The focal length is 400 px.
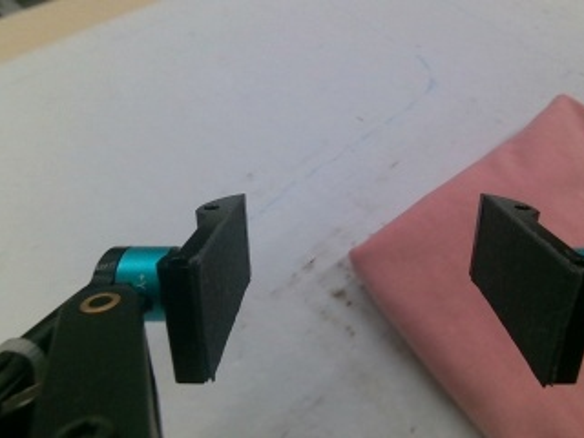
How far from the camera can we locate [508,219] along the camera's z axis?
9.1cm

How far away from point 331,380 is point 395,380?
1.02 inches

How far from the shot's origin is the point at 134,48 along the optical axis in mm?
275

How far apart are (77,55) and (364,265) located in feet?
0.776

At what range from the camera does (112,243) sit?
19.4 cm

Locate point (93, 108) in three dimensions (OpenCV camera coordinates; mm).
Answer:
(-117, -66, 244)

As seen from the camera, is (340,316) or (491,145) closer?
(340,316)

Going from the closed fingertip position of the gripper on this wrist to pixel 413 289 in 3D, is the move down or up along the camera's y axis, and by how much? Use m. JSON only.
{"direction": "down", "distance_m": 0.024}

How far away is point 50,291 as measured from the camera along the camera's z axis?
182mm

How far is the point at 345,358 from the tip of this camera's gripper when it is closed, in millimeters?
73

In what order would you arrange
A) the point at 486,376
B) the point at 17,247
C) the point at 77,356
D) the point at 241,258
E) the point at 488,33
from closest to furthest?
the point at 77,356
the point at 241,258
the point at 486,376
the point at 17,247
the point at 488,33

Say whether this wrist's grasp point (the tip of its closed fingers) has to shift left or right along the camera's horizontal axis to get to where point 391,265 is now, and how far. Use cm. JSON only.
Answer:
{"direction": "right", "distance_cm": 2.5}

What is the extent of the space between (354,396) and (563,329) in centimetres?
10.1

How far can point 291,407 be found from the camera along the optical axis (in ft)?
0.502

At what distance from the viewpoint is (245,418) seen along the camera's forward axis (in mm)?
152

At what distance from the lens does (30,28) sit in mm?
296

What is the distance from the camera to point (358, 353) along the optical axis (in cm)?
16.3

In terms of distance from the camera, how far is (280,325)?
0.171 metres

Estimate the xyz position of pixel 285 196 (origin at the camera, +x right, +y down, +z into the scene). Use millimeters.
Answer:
(-3, -12, 207)

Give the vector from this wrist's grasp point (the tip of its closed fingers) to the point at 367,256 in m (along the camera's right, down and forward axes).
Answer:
(0.015, 0.011, 0.067)

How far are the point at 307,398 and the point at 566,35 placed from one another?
327mm

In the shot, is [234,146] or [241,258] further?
[234,146]

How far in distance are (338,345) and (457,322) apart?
0.167ft

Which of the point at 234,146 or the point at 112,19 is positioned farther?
the point at 112,19

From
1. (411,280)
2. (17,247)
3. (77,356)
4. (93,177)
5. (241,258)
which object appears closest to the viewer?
(77,356)

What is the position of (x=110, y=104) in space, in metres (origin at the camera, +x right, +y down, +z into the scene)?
(-0.108, -0.069, 0.245)

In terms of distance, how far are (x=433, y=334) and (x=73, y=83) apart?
0.835 ft
